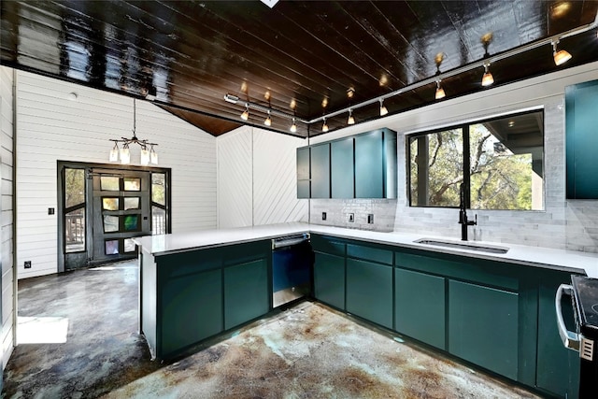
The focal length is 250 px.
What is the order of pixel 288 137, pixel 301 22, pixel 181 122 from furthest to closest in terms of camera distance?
pixel 181 122 → pixel 288 137 → pixel 301 22

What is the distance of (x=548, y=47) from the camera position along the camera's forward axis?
1752 millimetres

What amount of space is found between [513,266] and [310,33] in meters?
2.13

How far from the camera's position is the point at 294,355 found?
7.16 ft

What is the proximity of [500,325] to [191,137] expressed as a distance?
665 cm

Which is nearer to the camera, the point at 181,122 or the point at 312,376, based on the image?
the point at 312,376

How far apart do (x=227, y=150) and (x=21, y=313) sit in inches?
179

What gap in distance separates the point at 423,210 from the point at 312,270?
1541 millimetres

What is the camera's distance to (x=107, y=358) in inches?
85.0

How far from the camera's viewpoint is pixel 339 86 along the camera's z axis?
2.41 metres

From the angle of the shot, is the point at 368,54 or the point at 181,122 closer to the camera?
the point at 368,54

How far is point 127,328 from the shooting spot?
2660 mm

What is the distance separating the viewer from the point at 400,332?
2.35 meters

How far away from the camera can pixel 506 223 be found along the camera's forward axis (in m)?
2.32

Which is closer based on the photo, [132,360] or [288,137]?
[132,360]

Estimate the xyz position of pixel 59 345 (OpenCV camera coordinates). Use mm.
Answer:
(-2285, 1390, 2350)

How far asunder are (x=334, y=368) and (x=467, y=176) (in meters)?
2.33

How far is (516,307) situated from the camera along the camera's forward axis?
68.5 inches

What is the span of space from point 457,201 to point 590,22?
164 centimetres

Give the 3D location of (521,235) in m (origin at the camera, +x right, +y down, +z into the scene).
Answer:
(2.03, 0.33, 2.24)

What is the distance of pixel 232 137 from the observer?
620 centimetres

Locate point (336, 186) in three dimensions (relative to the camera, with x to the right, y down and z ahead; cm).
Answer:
(52, -18, 337)

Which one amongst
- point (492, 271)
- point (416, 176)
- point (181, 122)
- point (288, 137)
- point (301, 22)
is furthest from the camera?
point (181, 122)
